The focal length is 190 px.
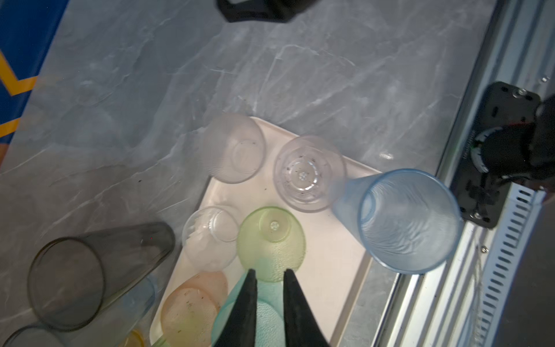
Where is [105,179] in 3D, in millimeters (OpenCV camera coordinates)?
(-290, 16, 341)

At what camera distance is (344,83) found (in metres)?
0.317

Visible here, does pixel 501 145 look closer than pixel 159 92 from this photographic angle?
Yes

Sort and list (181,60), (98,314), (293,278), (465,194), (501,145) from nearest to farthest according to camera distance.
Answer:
1. (293,278)
2. (98,314)
3. (501,145)
4. (465,194)
5. (181,60)

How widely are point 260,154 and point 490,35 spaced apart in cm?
40.8

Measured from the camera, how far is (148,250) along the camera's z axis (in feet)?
0.831

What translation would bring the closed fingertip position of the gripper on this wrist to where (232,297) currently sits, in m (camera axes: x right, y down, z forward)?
(-0.039, 0.074, 0.110)

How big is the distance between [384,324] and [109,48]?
0.637 metres

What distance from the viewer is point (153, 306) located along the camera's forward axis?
1.063 ft

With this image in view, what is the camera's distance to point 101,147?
1.132 feet

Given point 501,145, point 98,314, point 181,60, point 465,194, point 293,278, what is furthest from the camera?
point 181,60

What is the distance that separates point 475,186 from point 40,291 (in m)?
0.551

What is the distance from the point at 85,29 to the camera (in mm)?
360

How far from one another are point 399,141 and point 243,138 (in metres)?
0.248

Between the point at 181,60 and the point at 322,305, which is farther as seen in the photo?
the point at 181,60

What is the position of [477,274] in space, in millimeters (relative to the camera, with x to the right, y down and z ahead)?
(307, 145, 289)

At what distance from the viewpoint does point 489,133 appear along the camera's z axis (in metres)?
0.277

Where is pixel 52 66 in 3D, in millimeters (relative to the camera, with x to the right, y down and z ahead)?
(-406, -179, 362)

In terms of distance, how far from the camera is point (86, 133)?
0.349m

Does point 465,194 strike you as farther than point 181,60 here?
No

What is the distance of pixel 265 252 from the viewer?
0.214 metres

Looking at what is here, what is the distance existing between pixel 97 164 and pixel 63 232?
128mm

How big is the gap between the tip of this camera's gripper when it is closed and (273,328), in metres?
0.138

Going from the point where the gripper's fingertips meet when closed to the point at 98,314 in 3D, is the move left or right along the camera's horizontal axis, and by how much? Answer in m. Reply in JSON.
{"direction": "left", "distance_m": 0.167}

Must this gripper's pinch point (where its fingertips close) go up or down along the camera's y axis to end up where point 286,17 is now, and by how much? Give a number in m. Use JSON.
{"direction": "up", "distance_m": 0.130}

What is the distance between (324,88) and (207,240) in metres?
0.276

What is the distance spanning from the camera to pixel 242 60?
33.3 cm
